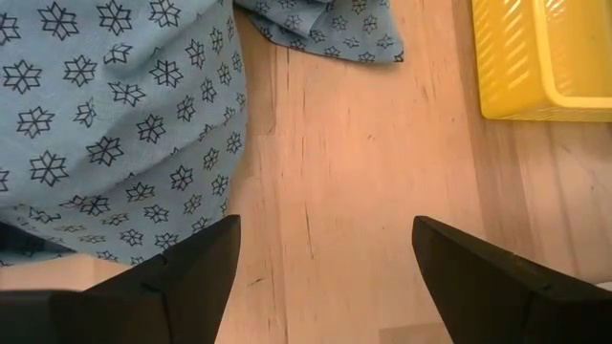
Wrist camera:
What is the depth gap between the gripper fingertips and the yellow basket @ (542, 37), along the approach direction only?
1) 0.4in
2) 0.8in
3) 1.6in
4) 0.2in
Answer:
3) 1.6in
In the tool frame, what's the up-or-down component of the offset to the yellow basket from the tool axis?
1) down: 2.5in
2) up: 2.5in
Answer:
2) up: 2.5in
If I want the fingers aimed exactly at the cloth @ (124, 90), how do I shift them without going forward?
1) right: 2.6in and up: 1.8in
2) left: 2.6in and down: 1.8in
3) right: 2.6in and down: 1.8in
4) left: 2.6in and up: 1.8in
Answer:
4) left: 2.6in and up: 1.8in
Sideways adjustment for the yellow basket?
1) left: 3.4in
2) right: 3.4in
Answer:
2) right: 3.4in
